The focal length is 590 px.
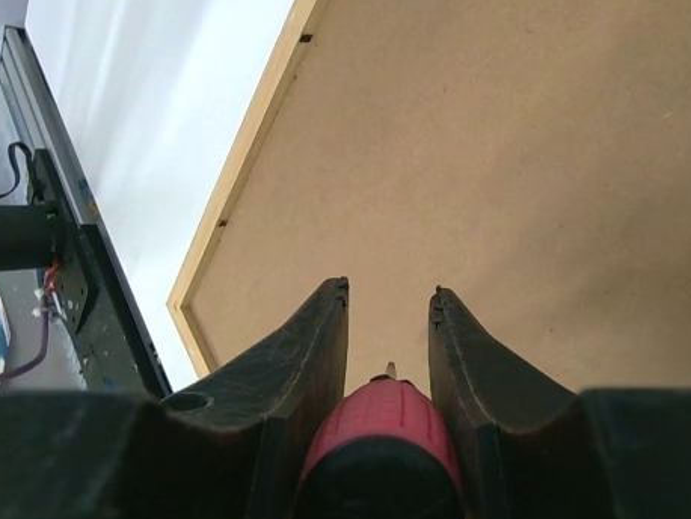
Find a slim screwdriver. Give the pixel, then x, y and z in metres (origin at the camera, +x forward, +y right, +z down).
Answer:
[377, 462], at (0.077, 0.004, 0.026)

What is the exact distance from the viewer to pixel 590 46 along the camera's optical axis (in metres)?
0.17

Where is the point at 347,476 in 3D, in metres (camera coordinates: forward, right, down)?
(0.077, 0.000, 0.027)

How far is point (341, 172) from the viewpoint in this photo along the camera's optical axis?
0.875 ft

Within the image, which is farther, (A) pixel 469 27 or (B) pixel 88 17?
(B) pixel 88 17

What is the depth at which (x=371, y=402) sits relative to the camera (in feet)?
0.31

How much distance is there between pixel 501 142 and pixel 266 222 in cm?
15.3

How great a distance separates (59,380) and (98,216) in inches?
7.86

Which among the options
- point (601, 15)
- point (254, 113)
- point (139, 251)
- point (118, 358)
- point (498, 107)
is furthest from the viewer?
point (118, 358)

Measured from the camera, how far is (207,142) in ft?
1.21

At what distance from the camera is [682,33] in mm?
151

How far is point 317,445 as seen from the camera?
84 mm

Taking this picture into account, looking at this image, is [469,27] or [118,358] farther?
[118,358]

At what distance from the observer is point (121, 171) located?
19.05 inches

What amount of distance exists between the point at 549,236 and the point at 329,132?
0.12m

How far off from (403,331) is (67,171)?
0.47 metres

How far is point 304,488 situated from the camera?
7.7 centimetres

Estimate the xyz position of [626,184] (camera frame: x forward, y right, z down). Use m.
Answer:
(0.167, 0.083, -0.022)
